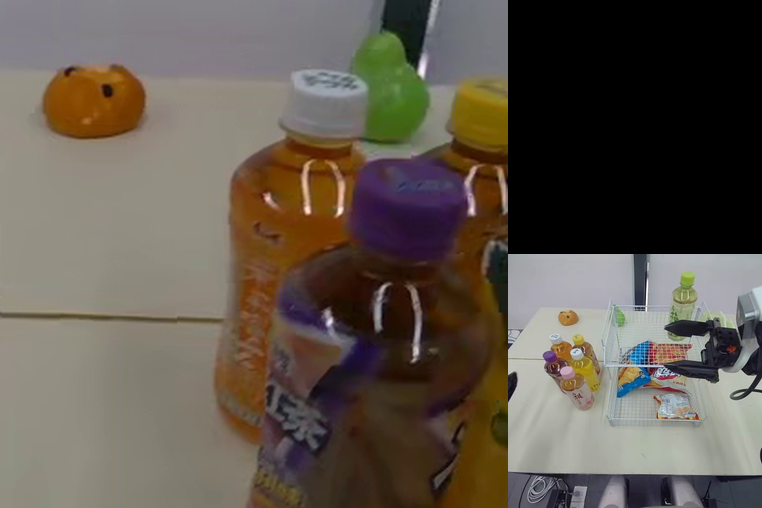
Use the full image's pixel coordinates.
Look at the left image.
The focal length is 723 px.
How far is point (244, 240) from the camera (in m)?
0.264
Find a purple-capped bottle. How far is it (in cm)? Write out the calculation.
Location: (371, 397)
Opposite edges: (270, 352), (463, 415)
Span in the image = √((463 - 270)² + (415 - 352)²) = 203 px
Physical span ≈ 5.4 cm
Depth = focal length · physical span / span in the image = 723 · 5.4 / 203 = 19.2 cm
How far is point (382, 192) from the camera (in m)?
0.178
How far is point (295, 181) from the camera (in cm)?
25.4
